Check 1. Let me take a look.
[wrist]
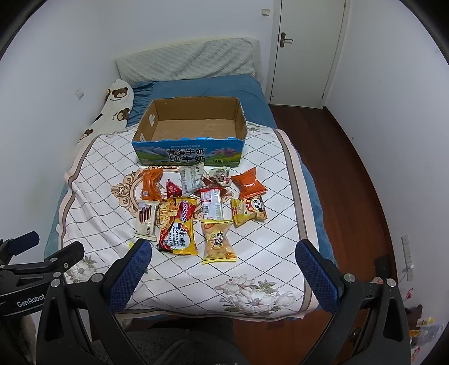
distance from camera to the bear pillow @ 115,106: 1147 mm
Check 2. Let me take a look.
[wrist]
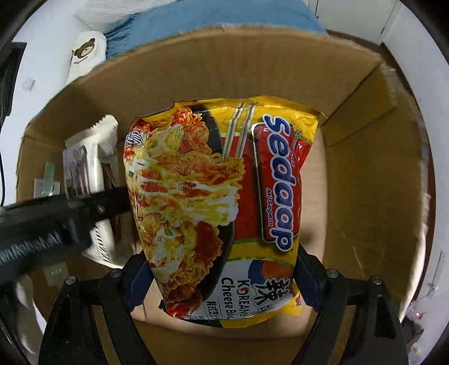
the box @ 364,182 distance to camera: 102 mm
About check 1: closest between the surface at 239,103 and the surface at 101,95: the surface at 239,103
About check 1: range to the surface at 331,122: 1842 mm
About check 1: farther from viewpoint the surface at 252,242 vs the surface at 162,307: the surface at 252,242
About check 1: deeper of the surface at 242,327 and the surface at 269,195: the surface at 242,327
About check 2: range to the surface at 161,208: 77 mm
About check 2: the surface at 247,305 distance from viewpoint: 82 mm
